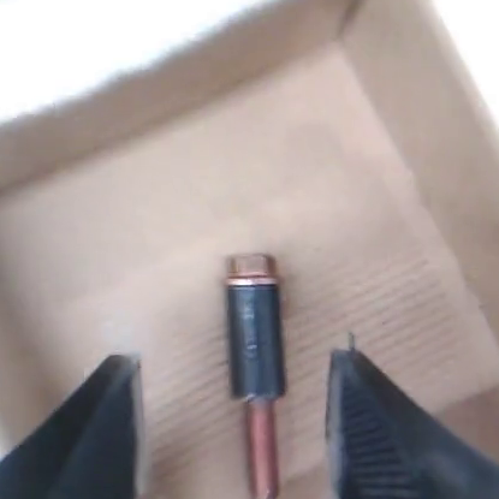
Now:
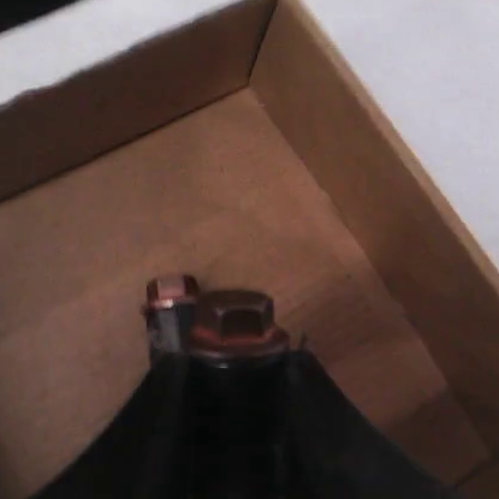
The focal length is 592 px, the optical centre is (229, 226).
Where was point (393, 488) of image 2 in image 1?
on the gripper
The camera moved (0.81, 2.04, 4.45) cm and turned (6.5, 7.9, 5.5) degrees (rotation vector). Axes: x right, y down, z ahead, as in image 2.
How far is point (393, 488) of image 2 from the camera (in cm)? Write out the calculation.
In image 1: it moves with the camera, so can't triangulate
Depth by eye ≈ 7.0 cm
